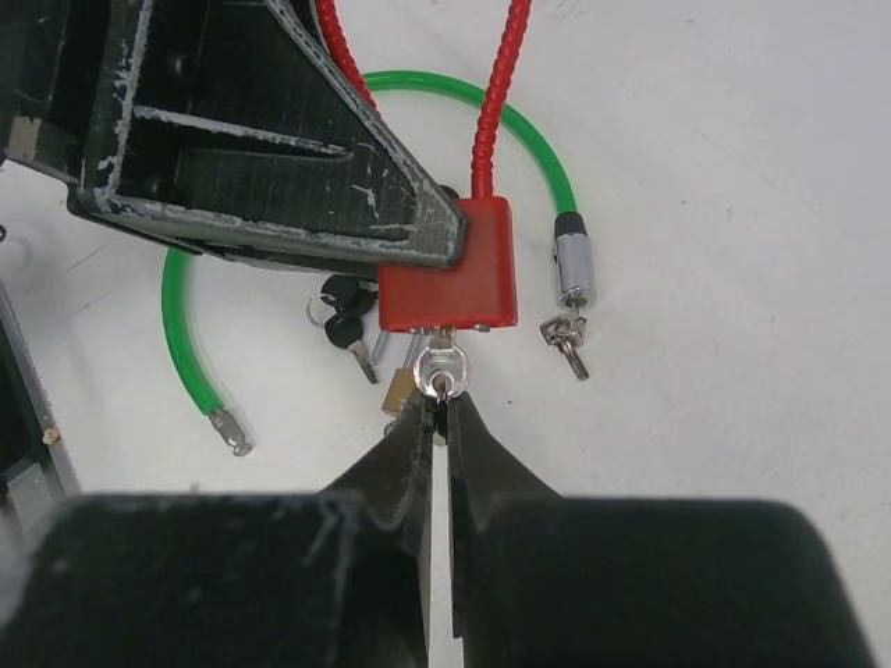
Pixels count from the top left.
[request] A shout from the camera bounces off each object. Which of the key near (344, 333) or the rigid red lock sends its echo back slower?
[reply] the key
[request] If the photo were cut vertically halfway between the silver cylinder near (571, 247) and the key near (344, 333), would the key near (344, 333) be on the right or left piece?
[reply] left
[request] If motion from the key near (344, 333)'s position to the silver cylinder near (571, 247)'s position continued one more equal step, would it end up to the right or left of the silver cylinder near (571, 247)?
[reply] right
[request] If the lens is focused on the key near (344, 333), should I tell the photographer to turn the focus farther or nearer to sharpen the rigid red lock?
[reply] nearer
